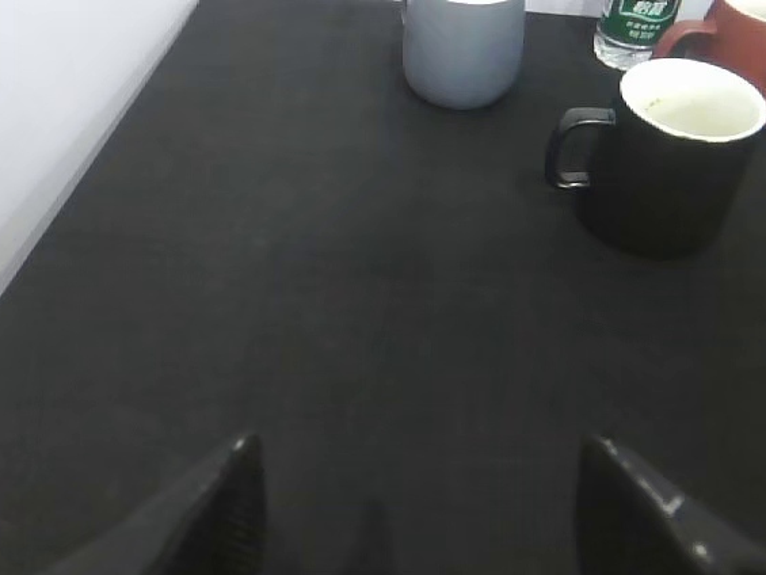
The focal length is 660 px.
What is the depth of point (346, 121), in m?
0.482
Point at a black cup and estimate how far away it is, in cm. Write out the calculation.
Location: (669, 159)
Endpoints: (610, 243), (687, 60)
Span in pixels = √((687 − 610)² + (243 − 60)²) = 199 px
Real span ≈ 11.9 cm
Depth = focal length × real span / span in pixels = 660 × 11.9 / 199 = 39.5 cm
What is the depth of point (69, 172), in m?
0.465
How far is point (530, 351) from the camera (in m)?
0.350
